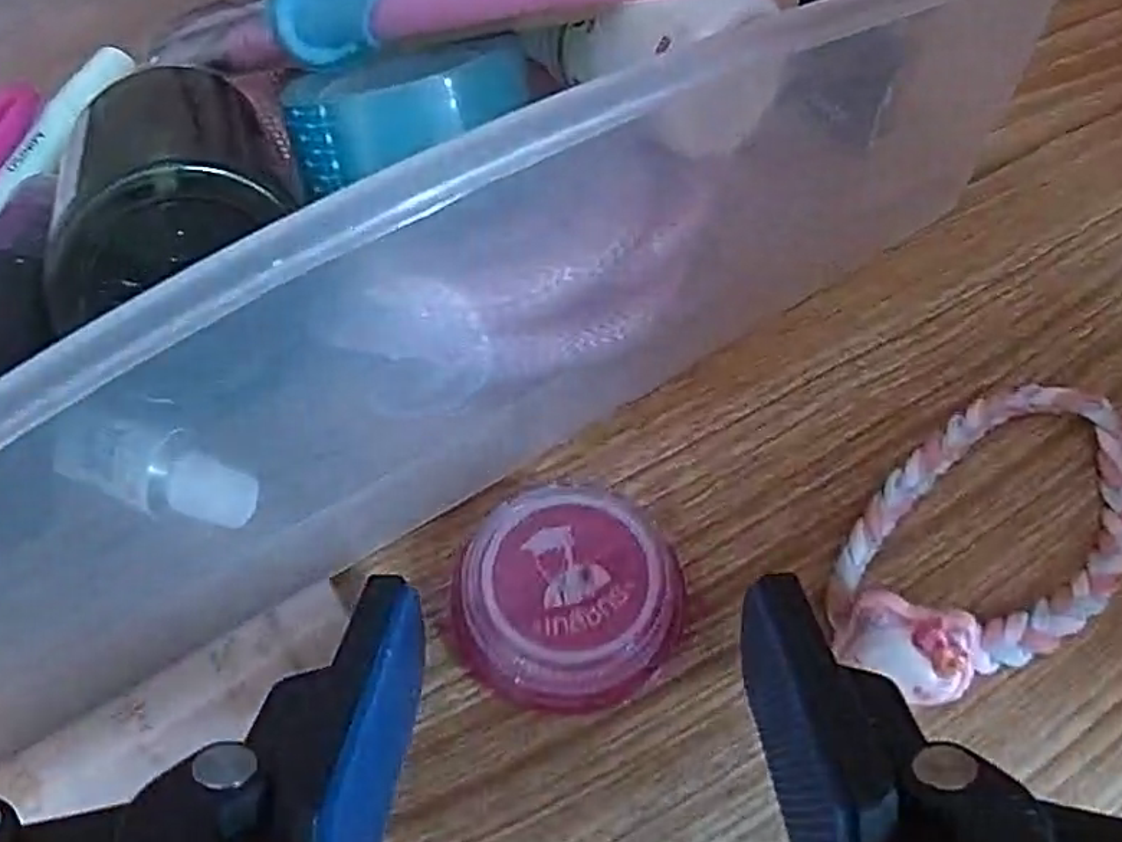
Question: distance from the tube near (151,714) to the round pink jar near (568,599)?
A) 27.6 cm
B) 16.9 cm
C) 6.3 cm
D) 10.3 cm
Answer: C

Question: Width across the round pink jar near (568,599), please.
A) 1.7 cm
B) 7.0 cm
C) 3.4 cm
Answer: C

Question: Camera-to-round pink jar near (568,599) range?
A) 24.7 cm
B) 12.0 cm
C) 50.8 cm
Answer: B

